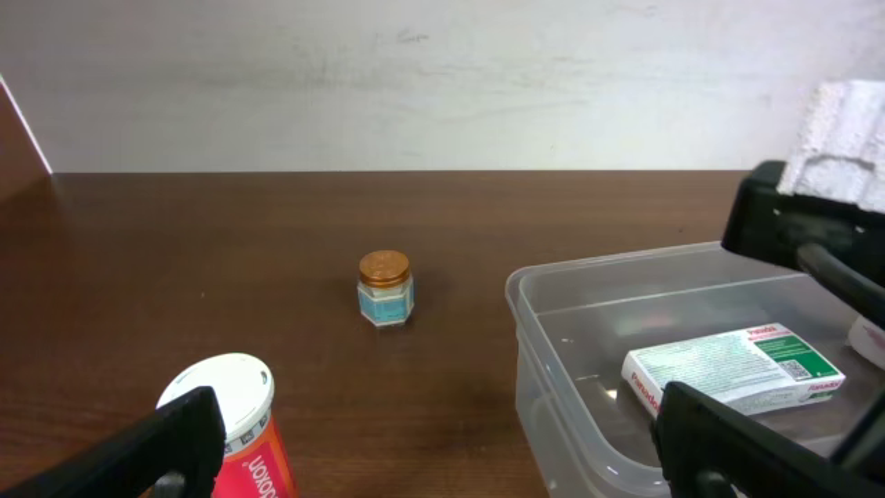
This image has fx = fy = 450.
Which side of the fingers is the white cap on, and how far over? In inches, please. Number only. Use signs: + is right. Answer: -3.0
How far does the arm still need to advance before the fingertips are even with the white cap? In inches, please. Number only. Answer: 2.2
